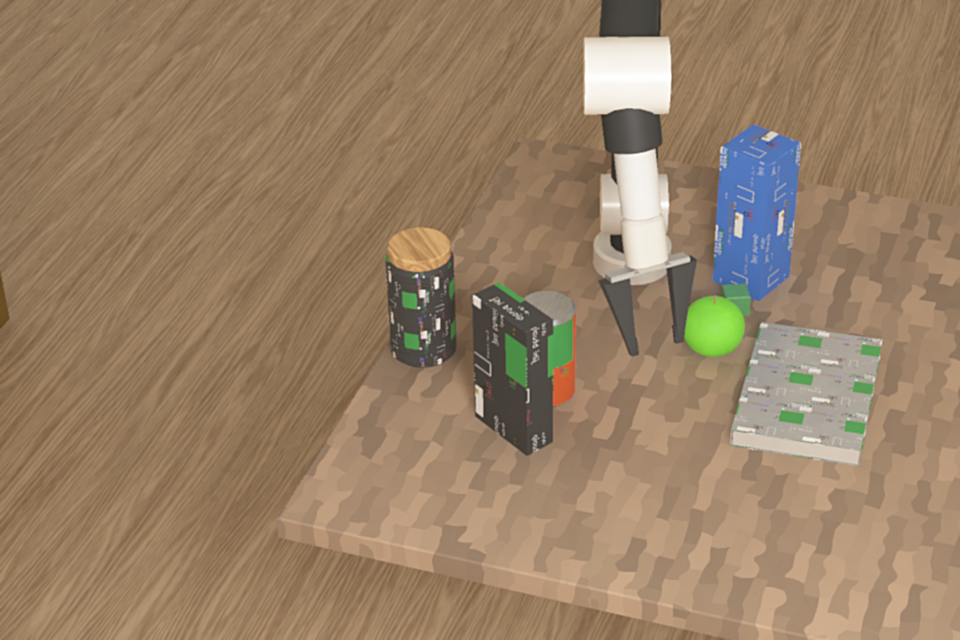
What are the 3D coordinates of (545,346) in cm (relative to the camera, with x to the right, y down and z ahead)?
(7.0, 2.8, 214.5)

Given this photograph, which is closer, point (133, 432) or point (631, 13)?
point (631, 13)

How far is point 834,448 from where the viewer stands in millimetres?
2188

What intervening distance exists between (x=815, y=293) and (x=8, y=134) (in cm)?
242.4

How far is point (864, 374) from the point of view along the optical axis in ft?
7.498

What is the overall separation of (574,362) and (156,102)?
241.1cm

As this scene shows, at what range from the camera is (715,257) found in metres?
2.456

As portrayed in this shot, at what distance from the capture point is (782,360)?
2310 millimetres

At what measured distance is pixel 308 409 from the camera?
3.573 metres

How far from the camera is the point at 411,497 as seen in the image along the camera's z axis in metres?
2.163

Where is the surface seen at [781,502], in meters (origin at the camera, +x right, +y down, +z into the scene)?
(0.323, 0.195, 2.145)

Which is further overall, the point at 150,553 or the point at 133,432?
the point at 133,432

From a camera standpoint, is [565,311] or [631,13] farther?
[565,311]

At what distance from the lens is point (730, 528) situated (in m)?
2.113

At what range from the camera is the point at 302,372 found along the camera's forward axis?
12.011ft

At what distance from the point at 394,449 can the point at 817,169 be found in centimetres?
216.9

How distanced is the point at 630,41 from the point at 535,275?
0.643 m
